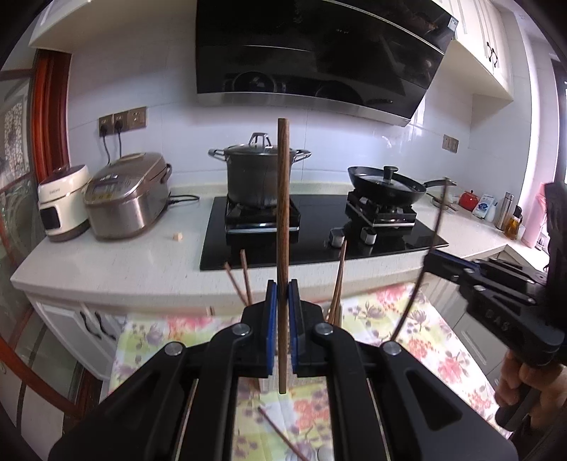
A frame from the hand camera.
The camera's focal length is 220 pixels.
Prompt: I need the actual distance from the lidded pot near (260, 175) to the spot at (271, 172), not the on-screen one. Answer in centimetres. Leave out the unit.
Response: 2.9

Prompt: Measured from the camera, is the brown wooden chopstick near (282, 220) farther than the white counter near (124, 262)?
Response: Nope

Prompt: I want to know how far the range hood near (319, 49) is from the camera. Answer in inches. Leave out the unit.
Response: 20.5

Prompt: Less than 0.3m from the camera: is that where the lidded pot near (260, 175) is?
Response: Nope

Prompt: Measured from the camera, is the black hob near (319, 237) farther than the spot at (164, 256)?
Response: Yep

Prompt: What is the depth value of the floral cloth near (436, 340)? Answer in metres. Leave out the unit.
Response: 0.397

